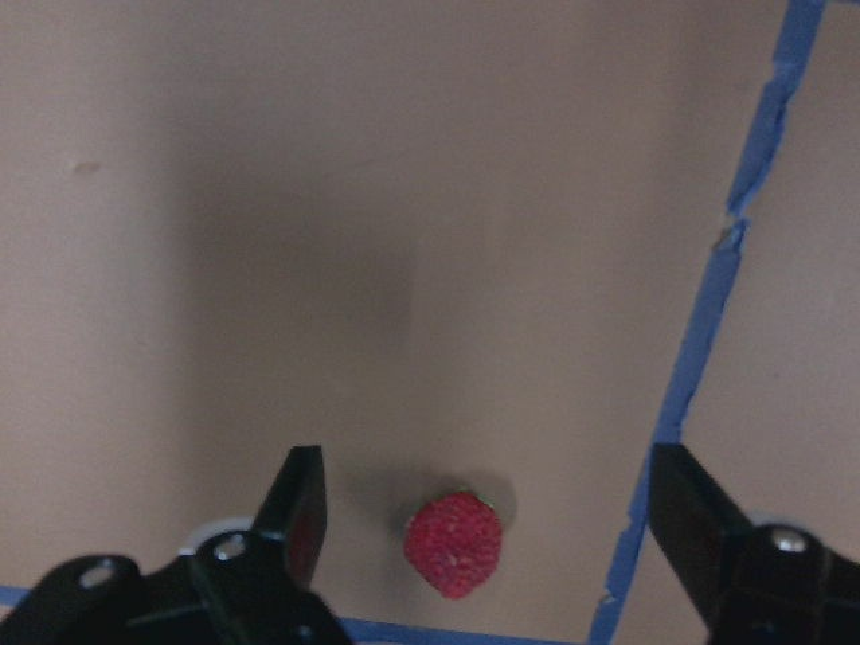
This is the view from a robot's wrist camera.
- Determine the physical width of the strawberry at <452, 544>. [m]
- 0.031 meters
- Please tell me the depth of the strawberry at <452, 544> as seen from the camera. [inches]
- 7.9 inches
